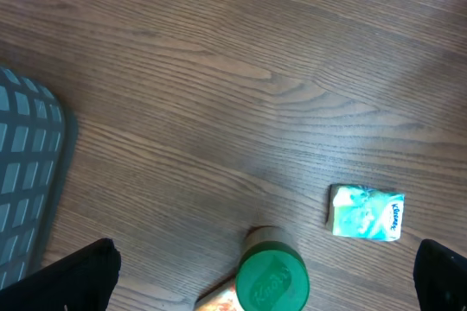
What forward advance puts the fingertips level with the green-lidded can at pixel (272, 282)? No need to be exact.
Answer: Approx. 10 cm.
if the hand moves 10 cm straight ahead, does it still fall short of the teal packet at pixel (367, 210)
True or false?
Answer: True.
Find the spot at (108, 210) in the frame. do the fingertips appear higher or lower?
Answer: Lower.
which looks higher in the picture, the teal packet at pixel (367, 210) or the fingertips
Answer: The teal packet at pixel (367, 210).
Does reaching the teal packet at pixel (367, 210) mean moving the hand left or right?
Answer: Right.
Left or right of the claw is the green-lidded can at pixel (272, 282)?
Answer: Right.
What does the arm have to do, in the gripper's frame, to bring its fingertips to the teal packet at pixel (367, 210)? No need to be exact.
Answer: 12 cm right / 11 cm down / 17 cm forward.
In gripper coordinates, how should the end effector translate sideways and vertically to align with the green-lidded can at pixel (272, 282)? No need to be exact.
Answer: 2 cm right / 13 cm down.
